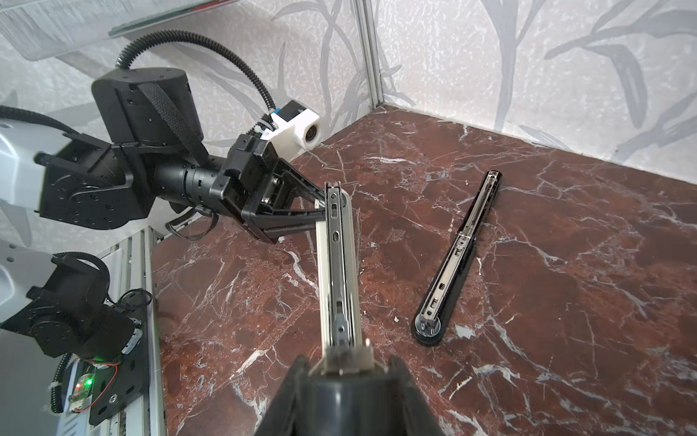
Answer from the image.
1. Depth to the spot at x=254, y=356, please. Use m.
About 0.339 meters from the camera.
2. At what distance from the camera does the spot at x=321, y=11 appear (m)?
0.651 meters.
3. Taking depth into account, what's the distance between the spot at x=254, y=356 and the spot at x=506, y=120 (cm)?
It comes to 62.4 centimeters.
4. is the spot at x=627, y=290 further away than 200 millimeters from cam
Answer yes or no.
yes
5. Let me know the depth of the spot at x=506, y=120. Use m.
0.552 meters.
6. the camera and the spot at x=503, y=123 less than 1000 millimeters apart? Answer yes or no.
yes
